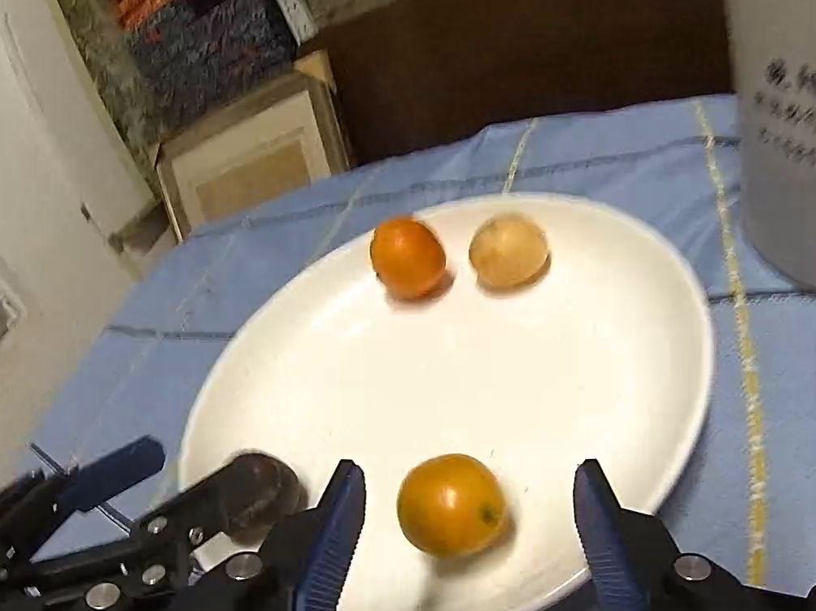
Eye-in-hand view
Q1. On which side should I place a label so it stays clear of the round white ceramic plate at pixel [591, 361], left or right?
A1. left

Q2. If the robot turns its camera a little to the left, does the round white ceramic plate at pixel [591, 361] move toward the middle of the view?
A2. no

